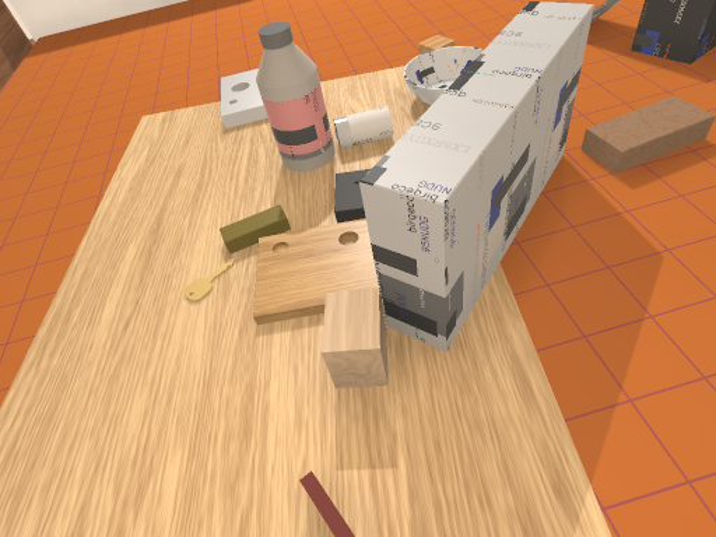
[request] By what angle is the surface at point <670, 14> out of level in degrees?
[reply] 90
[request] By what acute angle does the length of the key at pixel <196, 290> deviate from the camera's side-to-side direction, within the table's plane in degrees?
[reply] 50
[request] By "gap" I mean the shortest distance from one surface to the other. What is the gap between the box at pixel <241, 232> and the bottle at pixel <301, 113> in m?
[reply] 0.07
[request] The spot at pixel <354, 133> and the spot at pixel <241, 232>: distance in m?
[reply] 0.17
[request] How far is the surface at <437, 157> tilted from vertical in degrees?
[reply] 90
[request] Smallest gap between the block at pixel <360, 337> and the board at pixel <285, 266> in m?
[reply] 0.02
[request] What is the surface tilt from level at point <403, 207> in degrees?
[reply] 90
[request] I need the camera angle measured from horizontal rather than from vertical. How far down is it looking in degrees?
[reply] 47
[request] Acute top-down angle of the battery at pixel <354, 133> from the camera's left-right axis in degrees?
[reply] 11
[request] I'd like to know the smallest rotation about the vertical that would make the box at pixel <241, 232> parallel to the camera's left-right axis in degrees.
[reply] 24
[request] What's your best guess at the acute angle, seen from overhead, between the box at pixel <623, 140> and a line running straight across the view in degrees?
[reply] 21
